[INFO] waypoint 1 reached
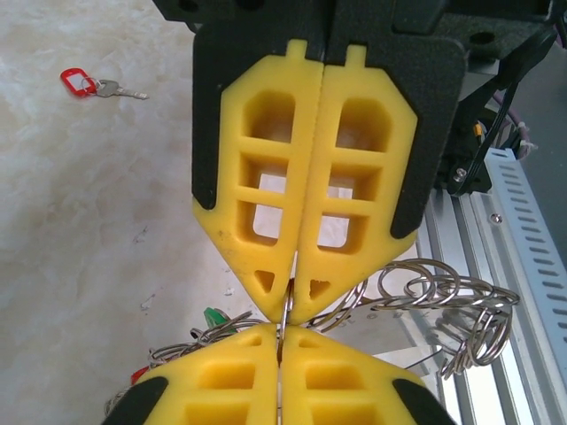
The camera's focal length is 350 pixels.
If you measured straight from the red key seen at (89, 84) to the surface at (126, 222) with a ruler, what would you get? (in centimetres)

17 centimetres.

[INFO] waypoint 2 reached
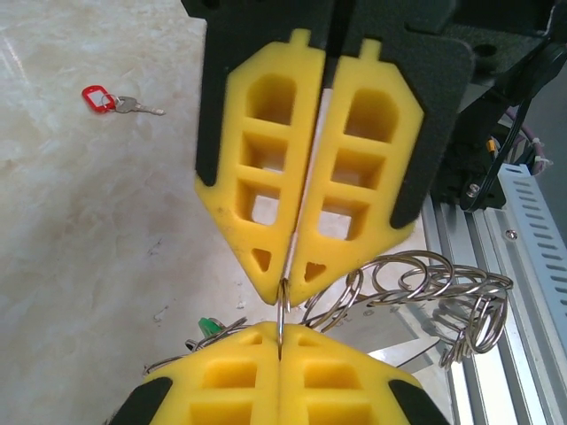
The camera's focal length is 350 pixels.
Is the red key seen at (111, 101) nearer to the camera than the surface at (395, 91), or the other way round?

The surface at (395, 91).

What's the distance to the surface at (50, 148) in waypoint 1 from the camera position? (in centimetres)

29 centimetres.

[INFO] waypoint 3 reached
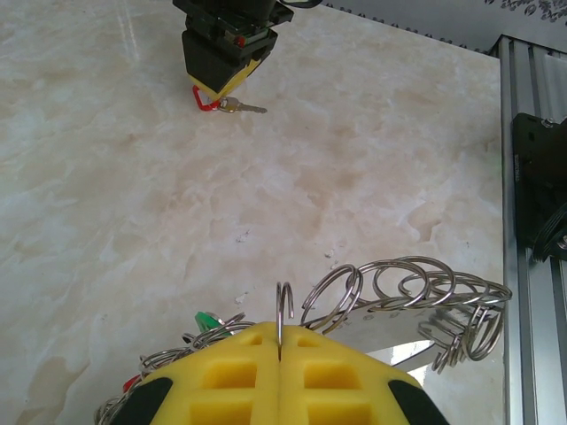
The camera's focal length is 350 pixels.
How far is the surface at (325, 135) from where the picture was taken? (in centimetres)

37 centimetres.

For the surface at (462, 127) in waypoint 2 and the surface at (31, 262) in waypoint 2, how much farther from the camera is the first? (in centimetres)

10 centimetres.

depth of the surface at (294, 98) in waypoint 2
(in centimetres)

8 centimetres.

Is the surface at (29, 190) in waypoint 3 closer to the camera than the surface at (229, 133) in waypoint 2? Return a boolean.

False

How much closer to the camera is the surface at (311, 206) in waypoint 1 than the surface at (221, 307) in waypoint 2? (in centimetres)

16 centimetres.

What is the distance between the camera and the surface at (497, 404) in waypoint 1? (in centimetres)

22 centimetres.

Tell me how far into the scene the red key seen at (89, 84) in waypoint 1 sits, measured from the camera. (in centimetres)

34 centimetres.

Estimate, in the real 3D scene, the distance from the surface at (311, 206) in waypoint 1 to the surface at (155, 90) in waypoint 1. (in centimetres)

33 centimetres.

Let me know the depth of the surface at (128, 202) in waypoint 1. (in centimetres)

27 centimetres.

